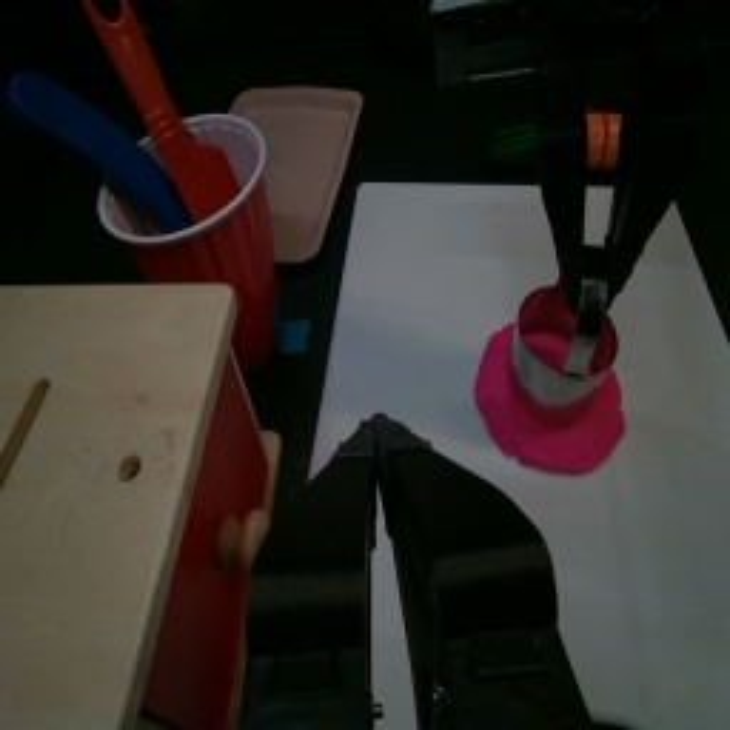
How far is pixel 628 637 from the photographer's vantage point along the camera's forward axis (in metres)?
0.205

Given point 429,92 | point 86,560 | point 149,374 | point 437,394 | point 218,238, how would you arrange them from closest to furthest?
point 86,560 < point 149,374 < point 218,238 < point 437,394 < point 429,92

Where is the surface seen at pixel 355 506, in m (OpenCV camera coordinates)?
(-0.002, 0.021, 0.090)

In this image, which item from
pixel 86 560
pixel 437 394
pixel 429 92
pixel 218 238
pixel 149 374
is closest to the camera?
pixel 86 560

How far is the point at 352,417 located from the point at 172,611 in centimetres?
14.5

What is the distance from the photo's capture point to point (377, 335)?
0.309m

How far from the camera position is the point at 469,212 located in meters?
0.361

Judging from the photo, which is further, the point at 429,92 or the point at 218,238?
the point at 429,92

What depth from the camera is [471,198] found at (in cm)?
36.9

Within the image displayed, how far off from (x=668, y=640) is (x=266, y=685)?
0.700 ft

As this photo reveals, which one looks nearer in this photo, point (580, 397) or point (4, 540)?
point (4, 540)

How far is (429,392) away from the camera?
28.2cm

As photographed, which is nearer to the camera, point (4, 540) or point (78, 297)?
point (4, 540)

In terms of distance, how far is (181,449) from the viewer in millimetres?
158

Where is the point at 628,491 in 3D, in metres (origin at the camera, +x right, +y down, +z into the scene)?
(0.142, 0.051, 0.238)

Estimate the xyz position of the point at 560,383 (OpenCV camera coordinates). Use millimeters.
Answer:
(102, 7, 233)

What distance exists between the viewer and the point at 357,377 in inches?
11.52

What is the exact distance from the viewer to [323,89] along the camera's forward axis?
468 mm

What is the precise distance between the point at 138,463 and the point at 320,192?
275mm

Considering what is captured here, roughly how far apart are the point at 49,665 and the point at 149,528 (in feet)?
0.119

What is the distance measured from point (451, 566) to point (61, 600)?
127 millimetres

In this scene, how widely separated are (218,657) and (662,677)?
0.196 metres

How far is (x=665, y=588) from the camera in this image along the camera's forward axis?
8.39 inches
